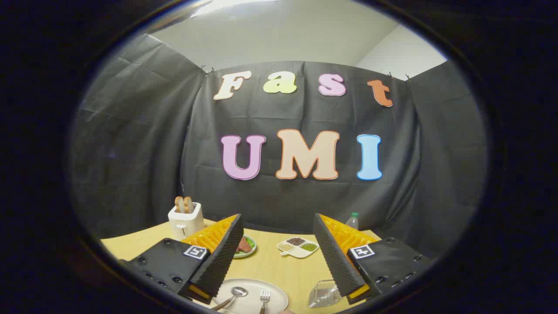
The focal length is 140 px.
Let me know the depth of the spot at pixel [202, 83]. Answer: 956 mm.
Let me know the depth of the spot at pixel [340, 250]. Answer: 71 mm.
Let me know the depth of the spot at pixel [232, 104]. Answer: 913 mm.
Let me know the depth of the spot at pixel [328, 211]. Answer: 780 mm.
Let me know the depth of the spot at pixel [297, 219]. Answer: 804 mm.
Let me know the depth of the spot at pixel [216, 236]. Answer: 90 mm.
